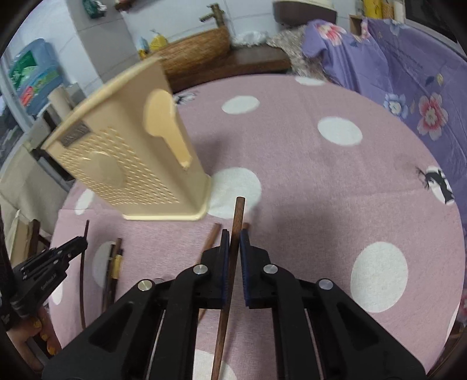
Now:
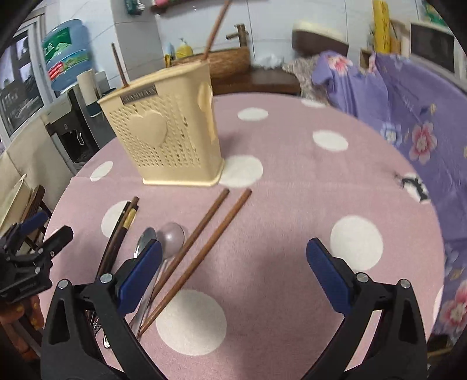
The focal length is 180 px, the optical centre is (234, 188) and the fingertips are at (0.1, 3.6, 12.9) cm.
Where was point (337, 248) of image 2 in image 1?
[358, 290]
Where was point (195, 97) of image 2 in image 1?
[141, 122]
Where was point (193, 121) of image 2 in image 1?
[148, 153]
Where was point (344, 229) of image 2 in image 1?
[367, 263]
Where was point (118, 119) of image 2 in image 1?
[68, 163]
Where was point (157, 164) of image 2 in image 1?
[130, 201]
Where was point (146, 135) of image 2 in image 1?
[102, 177]
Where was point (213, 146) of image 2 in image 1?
[191, 167]
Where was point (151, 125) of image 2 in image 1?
[103, 167]
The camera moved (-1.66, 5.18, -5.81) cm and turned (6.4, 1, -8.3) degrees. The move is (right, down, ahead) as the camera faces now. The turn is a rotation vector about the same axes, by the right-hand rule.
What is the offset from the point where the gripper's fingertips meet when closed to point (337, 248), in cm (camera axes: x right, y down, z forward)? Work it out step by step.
Match in image 1: (358, 290)
Lens distortion: too large to triangulate
Depth by eye ≈ 15.8 cm
Right of the camera ≈ 10.8 cm
Down from the camera ≈ 6.2 cm
From the fingertips = (right, down, depth) - fingertips = (10.8, 6.2, 15.8) - (0.1, 3.6, 12.9) = (10.7, 2.6, 2.9) cm
Between the fingers? no
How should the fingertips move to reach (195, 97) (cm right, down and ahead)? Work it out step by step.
Match in image 1: (141, 122)
Lens distortion: too large to triangulate
Depth by eye ≈ 15.9 cm
Right of the camera ≈ -3.8 cm
Down from the camera ≈ -9.0 cm
From the fingertips = (right, down, depth) - fingertips = (-3.8, -9.0, 15.9) - (0.1, 3.6, 12.9) = (-3.9, -12.6, 3.0) cm
Between the fingers? no
